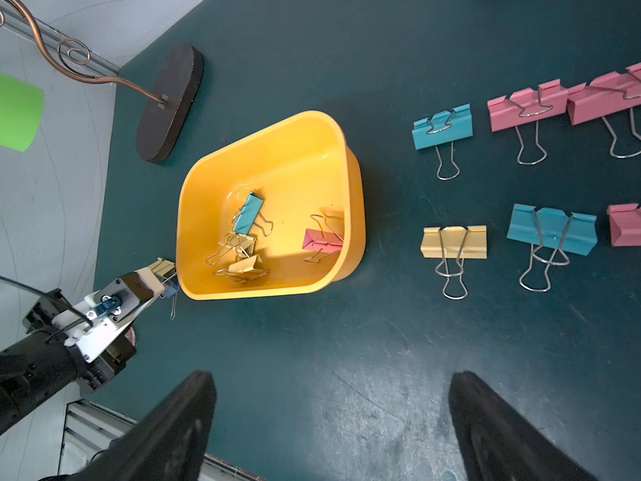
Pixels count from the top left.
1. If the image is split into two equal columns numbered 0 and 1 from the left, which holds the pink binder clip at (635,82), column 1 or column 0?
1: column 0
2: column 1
2: column 1
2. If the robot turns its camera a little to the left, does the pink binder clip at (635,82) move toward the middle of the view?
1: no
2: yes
1: no
